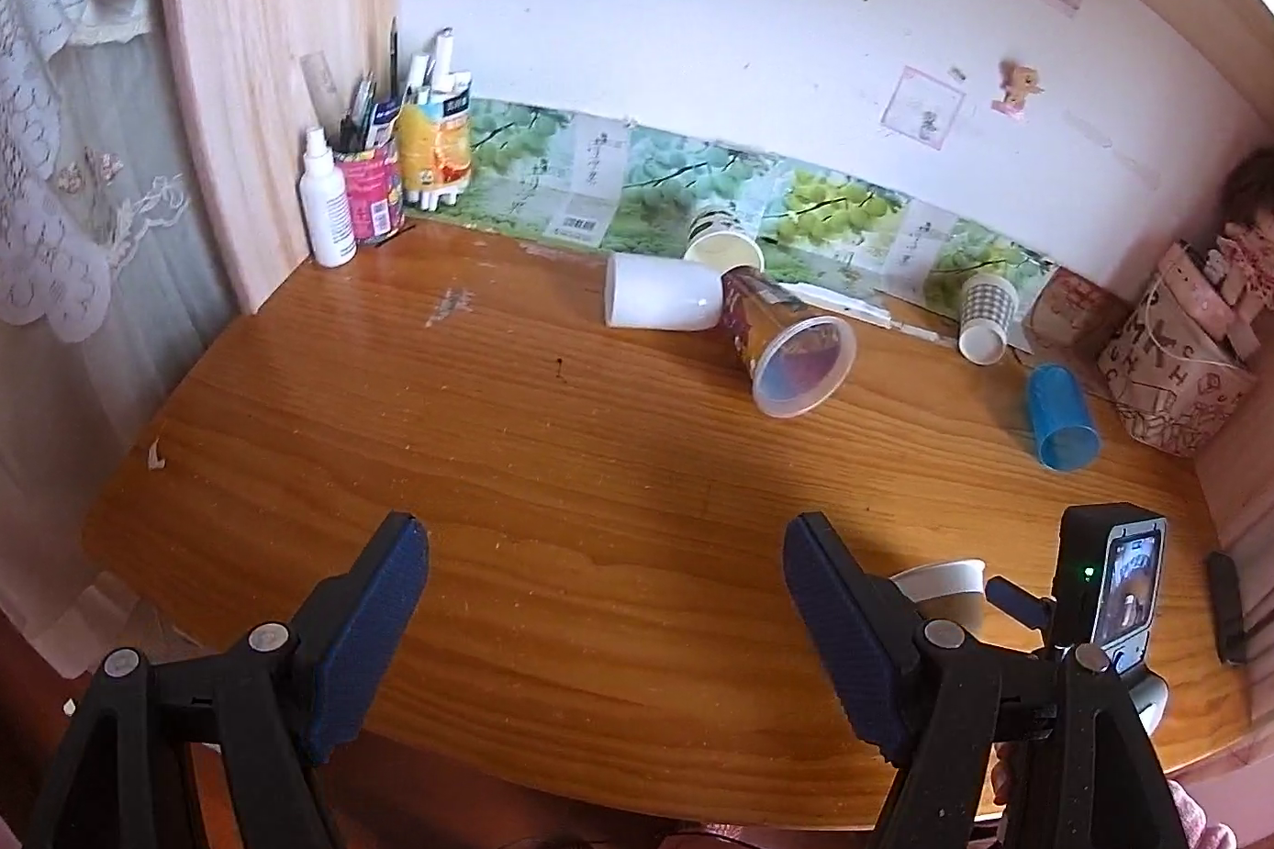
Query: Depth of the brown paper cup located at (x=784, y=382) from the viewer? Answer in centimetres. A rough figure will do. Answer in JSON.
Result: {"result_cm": 43}
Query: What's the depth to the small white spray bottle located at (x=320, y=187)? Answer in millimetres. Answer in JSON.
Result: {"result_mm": 431}
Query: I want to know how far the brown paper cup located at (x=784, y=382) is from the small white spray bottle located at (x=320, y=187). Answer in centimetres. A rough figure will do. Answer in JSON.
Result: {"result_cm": 43}
